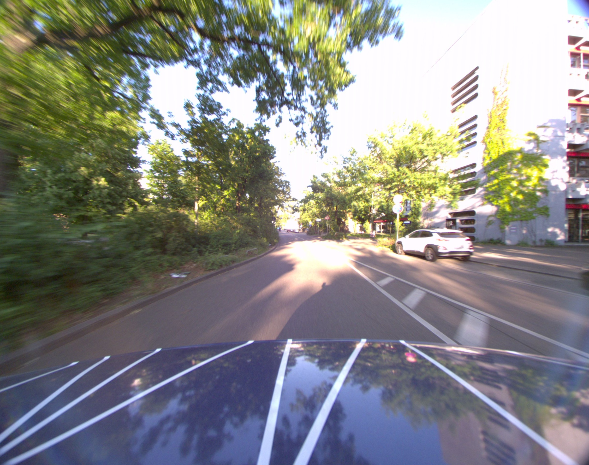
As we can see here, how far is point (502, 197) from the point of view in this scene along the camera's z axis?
56.4ft

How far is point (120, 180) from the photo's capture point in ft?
55.9

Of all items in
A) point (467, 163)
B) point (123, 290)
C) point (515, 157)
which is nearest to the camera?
point (123, 290)

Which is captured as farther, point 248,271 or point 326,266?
point 326,266

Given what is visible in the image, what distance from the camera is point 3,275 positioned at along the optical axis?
2.70m

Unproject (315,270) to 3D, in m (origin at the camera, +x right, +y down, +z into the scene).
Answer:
(0.82, 1.49, 8.56)

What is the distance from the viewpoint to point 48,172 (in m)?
4.17

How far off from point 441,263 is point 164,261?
11.7 metres

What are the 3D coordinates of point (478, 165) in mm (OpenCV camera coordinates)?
(15903, -5802, 19173)

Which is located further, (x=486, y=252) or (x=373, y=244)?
(x=373, y=244)

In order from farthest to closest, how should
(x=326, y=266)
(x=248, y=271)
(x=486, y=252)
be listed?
(x=486, y=252) → (x=326, y=266) → (x=248, y=271)

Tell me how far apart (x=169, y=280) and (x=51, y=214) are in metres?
2.98

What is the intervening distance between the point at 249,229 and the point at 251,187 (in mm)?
3491

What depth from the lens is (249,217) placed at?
1700 cm

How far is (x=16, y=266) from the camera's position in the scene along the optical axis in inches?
116

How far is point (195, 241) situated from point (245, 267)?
2693 mm

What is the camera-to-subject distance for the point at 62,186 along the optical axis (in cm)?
1369

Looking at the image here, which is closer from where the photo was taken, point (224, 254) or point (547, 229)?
point (224, 254)

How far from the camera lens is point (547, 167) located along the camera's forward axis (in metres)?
17.0

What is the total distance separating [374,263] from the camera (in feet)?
32.8

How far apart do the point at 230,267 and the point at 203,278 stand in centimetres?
172

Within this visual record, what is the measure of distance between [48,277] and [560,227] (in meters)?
28.1

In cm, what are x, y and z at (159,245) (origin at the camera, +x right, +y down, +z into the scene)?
(-464, 43, 738)
